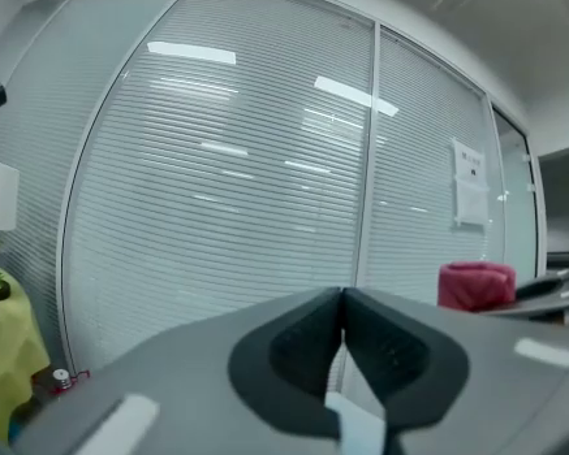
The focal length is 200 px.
(1) Where along the depth axis is the cloth seen at <477, 286>, counting from the camera, in mm?
Solution: 123
(2) Where along the depth axis is the point at <494, 63>, counting from the camera, in mm?
Solution: 895
(3) Where along the depth axis is the point at <499, 203>, counting from the camera, in mm?
Solution: 891
(4) Where along the depth axis is the point at <406, 35>, counting from the camera, in mm?
Solution: 752
(5) Where along the depth axis is the point at <195, 225>, counting from the camera, in mm?
Solution: 684
(6) Where along the depth axis is the point at <162, 147>, counting from the camera, in mm?
Solution: 663
(7) Could you estimate how far the point at <307, 56> is from the camera, in mm?
Solution: 712
